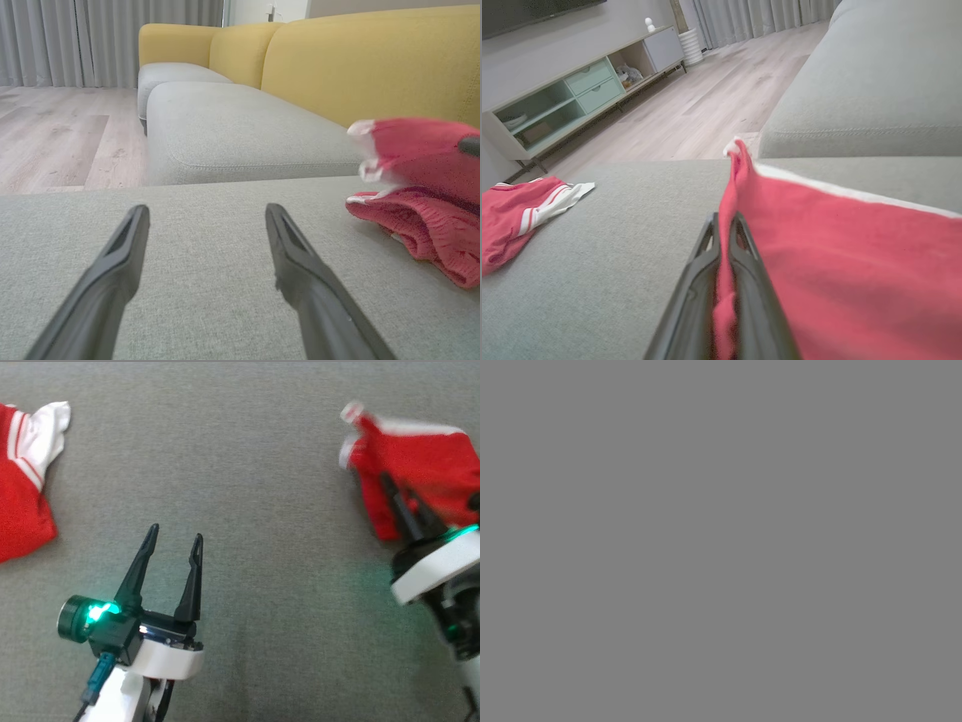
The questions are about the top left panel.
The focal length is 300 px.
Prompt: Camera-to-lifted garment near (447,214) range?
1. 141 millimeters 2. 79 millimeters 3. 44 millimeters 4. 252 millimeters
Response: 4

Prompt: From this vantage point, how far off is the spot at (127,29)?
1. 3103 millimeters 2. 6150 millimeters
Response: 1

Prompt: farther from camera: the spot at (420,210) than the spot at (262,332)?
1. Yes 2. No
Response: 1

Prompt: Depth estimate for the spot at (330,113), please.
1. 1720 millimeters 2. 2787 millimeters 3. 656 millimeters 4. 1062 millimeters
Response: 4

Prompt: How much farther off is the spot at (65,92) than the spot at (305,32)?
1. 6342 millimeters 2. 3129 millimeters 3. 762 millimeters 4. 1544 millimeters
Response: 4

Prompt: From where this photo was taken, how far away is the spot at (7,54)?
1. 2804 millimeters 2. 5294 millimeters
Response: 1

Prompt: What's the distance between the lifted garment near (447,214) and the spot at (127,29)?
1. 2098 millimeters 2. 3568 millimeters
Response: 2

